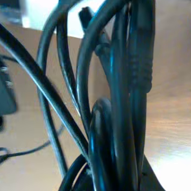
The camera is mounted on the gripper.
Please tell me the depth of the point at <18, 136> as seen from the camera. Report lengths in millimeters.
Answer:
927 millimeters
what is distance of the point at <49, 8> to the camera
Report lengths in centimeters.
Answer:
83.2 centimeters
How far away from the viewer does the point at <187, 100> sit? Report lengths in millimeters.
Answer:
358 millimeters
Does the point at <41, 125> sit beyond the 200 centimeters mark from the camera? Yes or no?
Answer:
no
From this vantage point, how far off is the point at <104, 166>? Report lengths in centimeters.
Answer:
6.7 centimeters
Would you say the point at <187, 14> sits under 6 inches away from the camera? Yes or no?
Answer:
no
